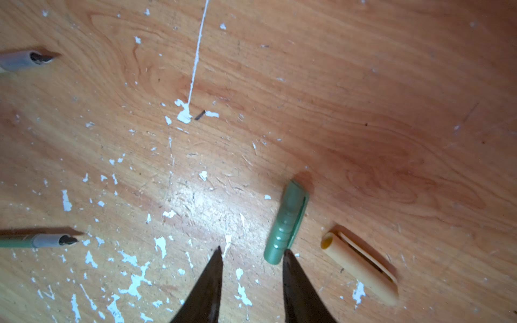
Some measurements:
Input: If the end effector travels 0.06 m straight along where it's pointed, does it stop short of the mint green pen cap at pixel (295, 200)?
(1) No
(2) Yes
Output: 1
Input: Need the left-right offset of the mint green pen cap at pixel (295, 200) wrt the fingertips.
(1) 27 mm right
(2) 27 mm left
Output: 1
